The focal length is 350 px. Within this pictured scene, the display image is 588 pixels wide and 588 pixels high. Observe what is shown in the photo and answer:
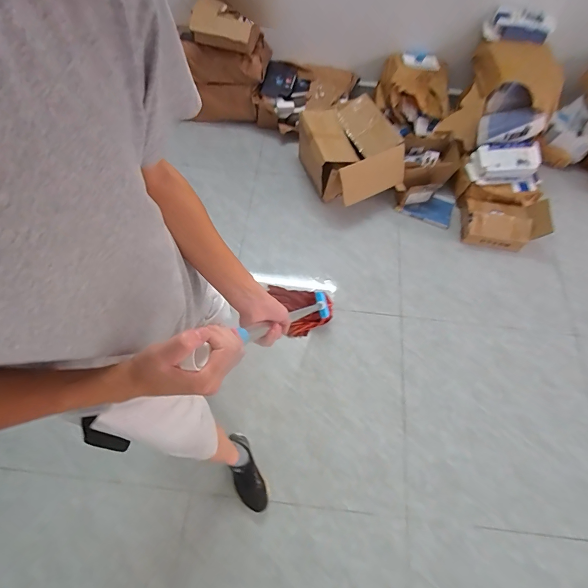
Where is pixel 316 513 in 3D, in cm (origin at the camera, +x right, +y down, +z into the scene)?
(8.1, 79.1, 125.6)

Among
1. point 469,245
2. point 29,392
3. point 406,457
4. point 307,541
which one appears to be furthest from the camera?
point 469,245

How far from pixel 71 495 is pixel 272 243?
1.318m

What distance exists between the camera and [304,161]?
1967 mm

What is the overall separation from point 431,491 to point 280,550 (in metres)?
0.582

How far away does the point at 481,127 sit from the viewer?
69.68 inches

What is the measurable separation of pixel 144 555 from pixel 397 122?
227.6cm

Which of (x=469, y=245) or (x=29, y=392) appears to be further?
(x=469, y=245)

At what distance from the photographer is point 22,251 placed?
0.770ft

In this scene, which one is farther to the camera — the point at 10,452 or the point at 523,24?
the point at 523,24

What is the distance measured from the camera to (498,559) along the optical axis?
119.5cm

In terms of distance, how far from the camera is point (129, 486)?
4.146ft

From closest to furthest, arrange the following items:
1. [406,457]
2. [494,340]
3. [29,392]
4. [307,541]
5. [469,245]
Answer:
[29,392] < [307,541] < [406,457] < [494,340] < [469,245]

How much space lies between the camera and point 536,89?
1.832 meters

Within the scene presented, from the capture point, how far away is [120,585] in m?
1.163

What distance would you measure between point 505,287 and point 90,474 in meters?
1.899

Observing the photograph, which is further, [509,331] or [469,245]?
[469,245]

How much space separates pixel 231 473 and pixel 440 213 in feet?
5.133

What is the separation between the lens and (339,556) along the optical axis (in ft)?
3.872

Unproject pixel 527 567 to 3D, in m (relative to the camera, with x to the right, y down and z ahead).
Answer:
(0.799, 0.934, 1.191)

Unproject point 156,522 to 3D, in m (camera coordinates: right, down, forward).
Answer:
(-0.481, 0.801, 1.222)

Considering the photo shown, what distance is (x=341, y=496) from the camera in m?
1.279

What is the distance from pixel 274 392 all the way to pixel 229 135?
1472 mm
